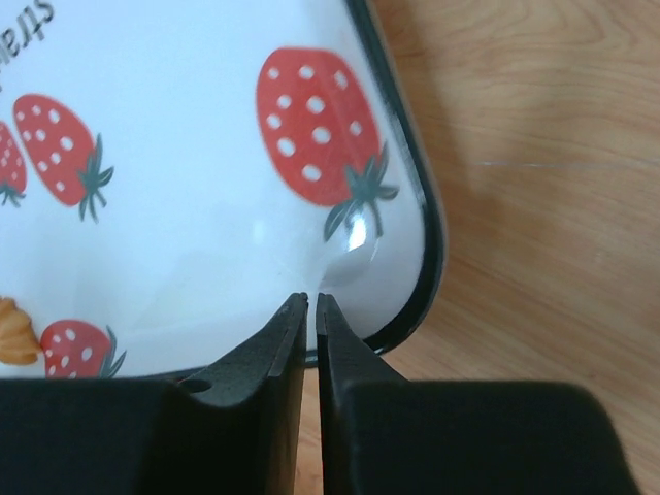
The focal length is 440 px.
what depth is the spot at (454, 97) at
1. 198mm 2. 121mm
2
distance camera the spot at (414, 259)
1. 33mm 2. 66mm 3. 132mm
3
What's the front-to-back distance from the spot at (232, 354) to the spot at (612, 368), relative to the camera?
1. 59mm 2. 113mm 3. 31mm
3
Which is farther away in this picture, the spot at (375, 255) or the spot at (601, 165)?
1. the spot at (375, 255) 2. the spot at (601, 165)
1
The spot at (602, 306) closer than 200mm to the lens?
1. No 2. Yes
2
